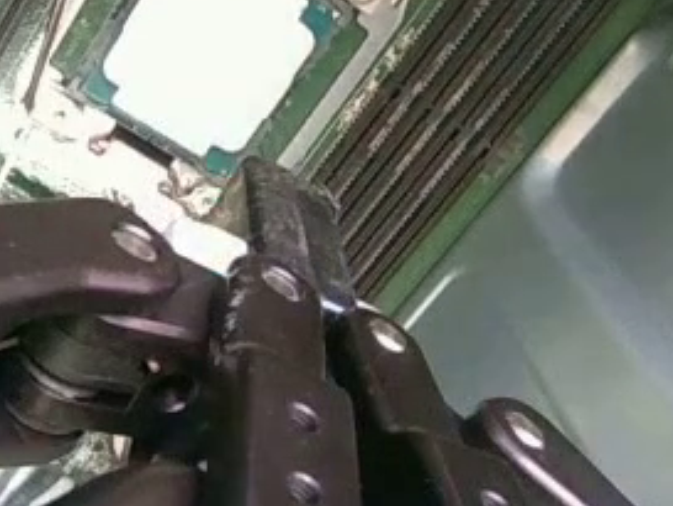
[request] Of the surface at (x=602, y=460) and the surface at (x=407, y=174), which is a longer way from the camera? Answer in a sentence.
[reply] My answer is the surface at (x=407, y=174).
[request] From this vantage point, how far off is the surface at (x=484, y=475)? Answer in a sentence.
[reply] The camera is 10.1 cm from the surface at (x=484, y=475).
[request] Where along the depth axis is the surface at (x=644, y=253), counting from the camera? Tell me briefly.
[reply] 22.6 cm from the camera.
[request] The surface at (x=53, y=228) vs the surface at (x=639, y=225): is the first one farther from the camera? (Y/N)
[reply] N
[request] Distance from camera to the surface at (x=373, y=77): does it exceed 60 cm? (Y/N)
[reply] N
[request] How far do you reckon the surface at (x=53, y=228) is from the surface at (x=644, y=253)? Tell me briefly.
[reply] About 15.7 cm.
